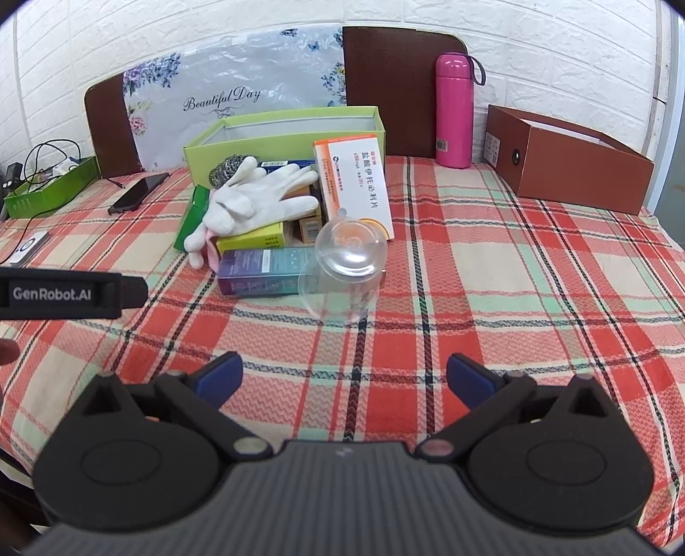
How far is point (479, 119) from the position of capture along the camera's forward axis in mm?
506

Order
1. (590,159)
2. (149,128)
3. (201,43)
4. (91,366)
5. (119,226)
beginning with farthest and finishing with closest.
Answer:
(149,128) → (201,43) → (119,226) → (590,159) → (91,366)

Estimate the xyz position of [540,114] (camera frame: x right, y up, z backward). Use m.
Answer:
(0.383, 0.315, -0.472)

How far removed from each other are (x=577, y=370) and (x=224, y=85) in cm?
66.9

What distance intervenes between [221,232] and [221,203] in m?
0.044

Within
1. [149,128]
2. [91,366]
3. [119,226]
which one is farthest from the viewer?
[149,128]

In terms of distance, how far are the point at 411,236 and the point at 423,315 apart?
0.119 meters

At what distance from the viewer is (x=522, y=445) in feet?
0.166

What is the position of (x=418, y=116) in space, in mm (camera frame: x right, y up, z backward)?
(134, 286, -504)

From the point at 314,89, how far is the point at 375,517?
23.09 inches

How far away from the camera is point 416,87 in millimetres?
471

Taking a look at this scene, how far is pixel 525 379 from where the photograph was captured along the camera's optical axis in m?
0.081

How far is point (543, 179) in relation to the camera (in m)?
0.382

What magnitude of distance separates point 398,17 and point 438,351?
21.12 inches

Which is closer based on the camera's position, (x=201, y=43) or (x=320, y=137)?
(x=320, y=137)

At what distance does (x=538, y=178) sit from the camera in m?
0.383

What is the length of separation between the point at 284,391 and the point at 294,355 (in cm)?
3.2

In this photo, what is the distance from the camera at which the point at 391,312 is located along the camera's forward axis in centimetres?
26.3

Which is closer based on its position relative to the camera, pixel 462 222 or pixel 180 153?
pixel 462 222

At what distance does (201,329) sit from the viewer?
24.9 cm

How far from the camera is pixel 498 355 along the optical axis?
21.9 cm

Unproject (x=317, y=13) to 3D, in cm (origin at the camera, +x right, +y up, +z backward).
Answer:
(-4.7, 46.4, -41.5)

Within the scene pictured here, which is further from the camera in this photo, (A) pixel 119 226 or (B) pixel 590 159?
(A) pixel 119 226
